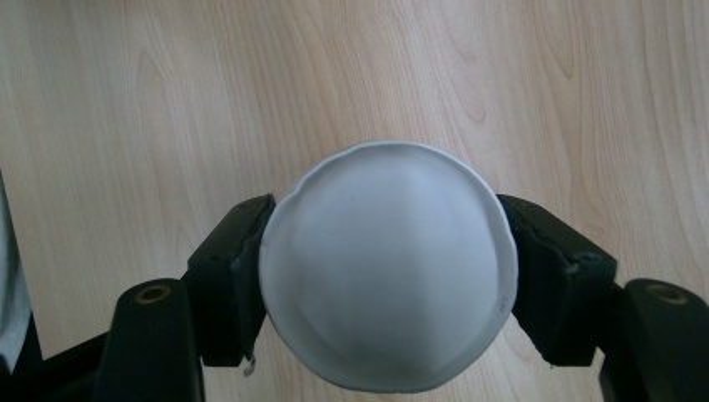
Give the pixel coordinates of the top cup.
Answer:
[387,267]

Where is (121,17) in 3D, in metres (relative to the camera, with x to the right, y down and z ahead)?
(-0.166, -0.132, 0.258)

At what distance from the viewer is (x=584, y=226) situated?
0.24m

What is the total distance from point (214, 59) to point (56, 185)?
0.15 m

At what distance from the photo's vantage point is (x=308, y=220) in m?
0.08

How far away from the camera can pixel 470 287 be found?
0.250 ft

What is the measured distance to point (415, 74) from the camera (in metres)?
0.25

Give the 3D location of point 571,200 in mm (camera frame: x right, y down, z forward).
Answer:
(148, -1, 244)

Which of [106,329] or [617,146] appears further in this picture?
[106,329]

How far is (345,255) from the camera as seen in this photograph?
77 mm

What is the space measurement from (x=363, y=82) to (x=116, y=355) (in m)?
0.23

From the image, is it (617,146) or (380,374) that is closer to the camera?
(380,374)

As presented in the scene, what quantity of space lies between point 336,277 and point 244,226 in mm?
23

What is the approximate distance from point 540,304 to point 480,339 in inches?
0.56

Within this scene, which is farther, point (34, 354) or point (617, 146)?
point (34, 354)

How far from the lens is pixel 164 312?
6.2cm

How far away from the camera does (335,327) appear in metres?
0.08

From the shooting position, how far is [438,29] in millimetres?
245
